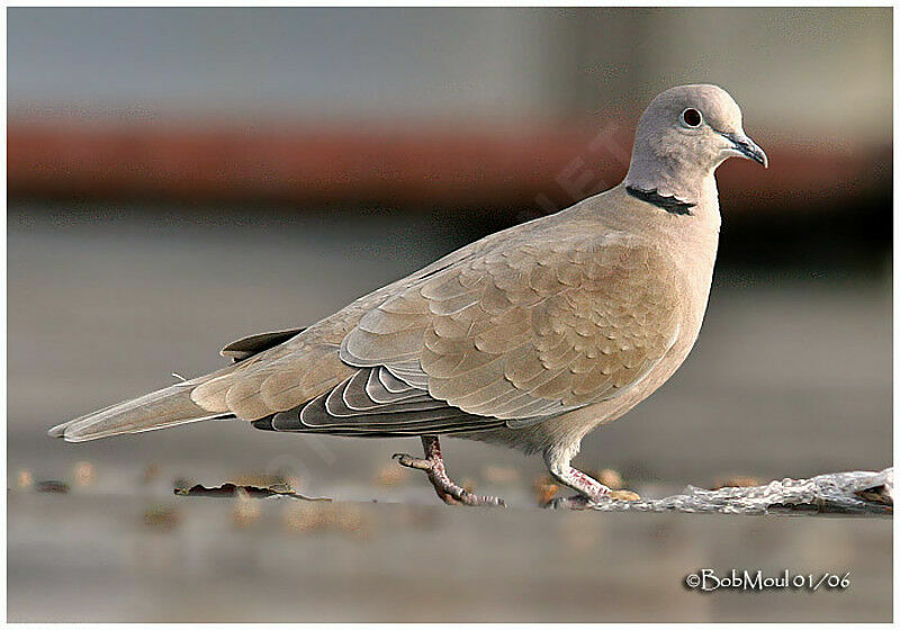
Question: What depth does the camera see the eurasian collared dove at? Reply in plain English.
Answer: The eurasian collared dove has a depth from the camera of 69.6 cm.

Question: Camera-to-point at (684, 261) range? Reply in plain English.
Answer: Seen from the camera, the point at (684, 261) lies at a depth of 71.4 cm.

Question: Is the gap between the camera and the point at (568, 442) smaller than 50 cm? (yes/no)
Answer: no

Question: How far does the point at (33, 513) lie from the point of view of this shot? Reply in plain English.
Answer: Measured from the camera, the point at (33, 513) is 66.7 cm away.

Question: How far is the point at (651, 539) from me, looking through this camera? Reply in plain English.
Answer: In camera coordinates, the point at (651, 539) has a depth of 65.3 cm.

